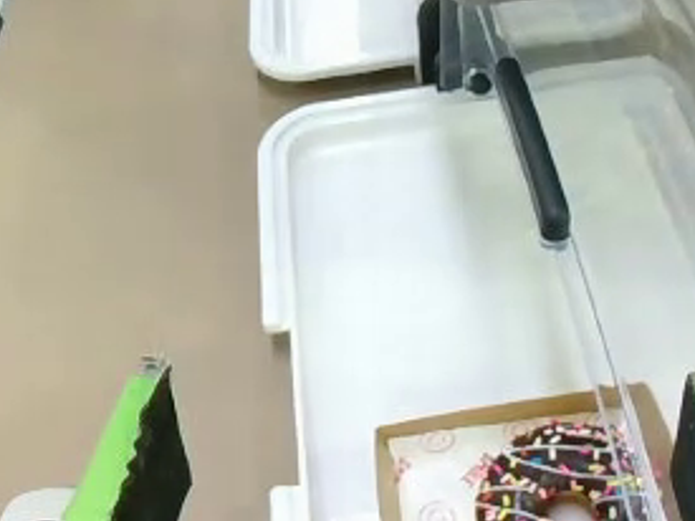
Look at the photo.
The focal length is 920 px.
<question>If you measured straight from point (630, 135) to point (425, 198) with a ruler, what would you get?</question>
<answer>about 0.145 metres</answer>
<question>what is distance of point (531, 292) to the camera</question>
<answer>about 0.532 metres</answer>
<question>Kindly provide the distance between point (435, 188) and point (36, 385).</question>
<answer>about 0.283 metres</answer>
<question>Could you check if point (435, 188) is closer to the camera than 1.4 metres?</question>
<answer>yes</answer>
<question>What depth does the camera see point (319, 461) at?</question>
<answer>about 0.483 metres</answer>
